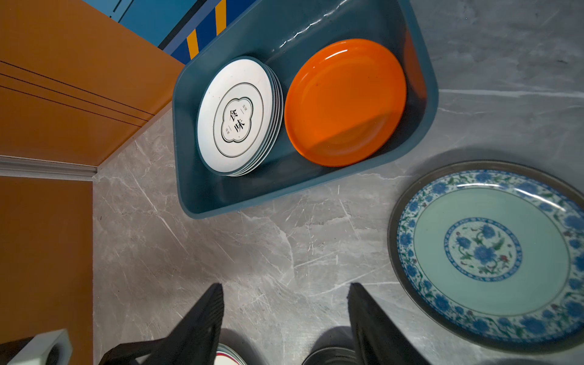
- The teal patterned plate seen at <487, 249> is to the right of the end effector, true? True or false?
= true
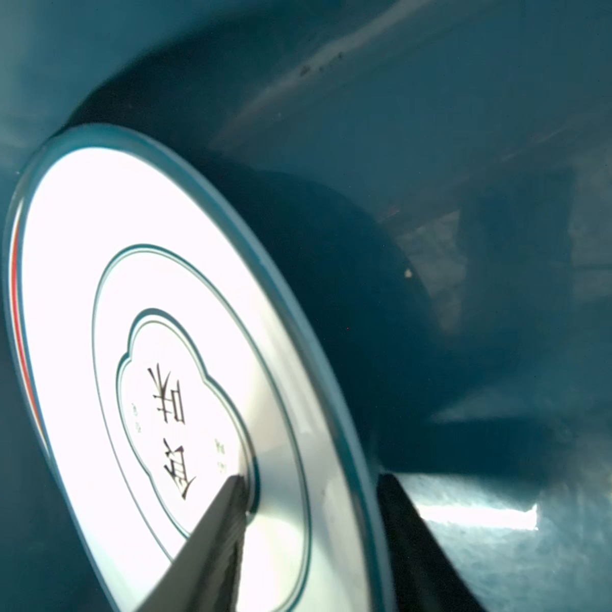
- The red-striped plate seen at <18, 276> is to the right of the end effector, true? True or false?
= false
